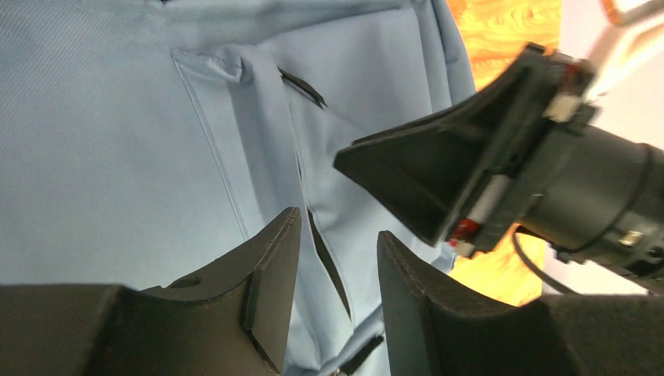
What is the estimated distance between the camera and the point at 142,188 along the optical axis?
0.173 meters

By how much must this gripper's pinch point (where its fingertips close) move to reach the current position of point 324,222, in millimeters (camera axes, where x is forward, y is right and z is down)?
(77, -8, 2)

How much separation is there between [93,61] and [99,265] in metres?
0.097

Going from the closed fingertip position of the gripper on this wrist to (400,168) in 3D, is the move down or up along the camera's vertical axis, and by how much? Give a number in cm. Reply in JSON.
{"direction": "up", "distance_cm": 3.1}

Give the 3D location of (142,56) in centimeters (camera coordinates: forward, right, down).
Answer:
(17.0, -10.0, -6.9)

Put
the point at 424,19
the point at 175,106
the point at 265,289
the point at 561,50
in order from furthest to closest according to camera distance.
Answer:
the point at 561,50, the point at 424,19, the point at 175,106, the point at 265,289

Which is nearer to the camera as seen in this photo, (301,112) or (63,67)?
(63,67)

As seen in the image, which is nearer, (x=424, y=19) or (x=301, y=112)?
(x=301, y=112)

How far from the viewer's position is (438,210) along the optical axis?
17.9 centimetres

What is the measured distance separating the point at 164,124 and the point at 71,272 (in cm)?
8.3

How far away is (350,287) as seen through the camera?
0.228 m

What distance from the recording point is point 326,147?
22.7cm

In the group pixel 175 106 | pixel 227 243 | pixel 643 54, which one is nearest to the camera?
pixel 643 54

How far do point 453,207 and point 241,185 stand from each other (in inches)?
4.82

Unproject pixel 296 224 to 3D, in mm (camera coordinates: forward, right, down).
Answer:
(141, -17, 14)

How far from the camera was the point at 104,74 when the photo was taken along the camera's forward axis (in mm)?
160

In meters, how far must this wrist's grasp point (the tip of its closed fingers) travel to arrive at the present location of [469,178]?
0.067

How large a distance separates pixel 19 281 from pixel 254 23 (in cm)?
17.8

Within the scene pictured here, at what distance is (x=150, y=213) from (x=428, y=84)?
22.6cm

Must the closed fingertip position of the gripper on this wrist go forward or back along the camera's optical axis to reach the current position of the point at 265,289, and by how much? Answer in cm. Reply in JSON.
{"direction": "back", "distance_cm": 6.6}

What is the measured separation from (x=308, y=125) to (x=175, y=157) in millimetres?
81

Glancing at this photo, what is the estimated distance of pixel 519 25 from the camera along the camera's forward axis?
0.428 meters

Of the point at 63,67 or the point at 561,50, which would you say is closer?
the point at 63,67

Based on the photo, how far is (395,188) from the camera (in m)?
0.193

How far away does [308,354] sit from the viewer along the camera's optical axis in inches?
9.54

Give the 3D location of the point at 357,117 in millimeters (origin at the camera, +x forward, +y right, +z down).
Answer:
(237, 14, -52)

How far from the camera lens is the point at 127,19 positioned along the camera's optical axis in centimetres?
16.5
